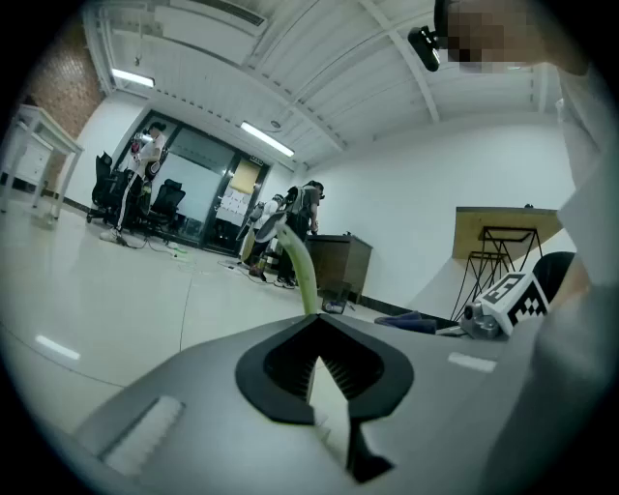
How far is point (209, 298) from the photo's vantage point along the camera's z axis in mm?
732

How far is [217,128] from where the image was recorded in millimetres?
2464

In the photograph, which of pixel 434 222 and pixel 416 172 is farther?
pixel 416 172

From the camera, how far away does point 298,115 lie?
2197 mm

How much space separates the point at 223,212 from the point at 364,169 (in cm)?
305.8

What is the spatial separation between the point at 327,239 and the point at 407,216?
1.00 meters

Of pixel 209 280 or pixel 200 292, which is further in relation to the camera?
pixel 209 280

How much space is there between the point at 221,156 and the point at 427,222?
13.680 feet

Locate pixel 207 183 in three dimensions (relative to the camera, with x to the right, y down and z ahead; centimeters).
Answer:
(-238.3, -139.8, 273.2)

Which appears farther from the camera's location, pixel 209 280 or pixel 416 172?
pixel 416 172

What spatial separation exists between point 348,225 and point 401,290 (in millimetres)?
1165

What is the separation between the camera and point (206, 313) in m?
0.56

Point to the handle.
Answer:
(299, 268)

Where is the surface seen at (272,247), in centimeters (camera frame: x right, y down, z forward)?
(-95.4, 6.9, 333.0)

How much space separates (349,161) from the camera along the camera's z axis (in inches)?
98.15

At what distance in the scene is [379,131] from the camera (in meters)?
2.10

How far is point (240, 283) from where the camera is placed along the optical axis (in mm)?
1276

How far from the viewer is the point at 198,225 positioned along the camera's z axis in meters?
2.71
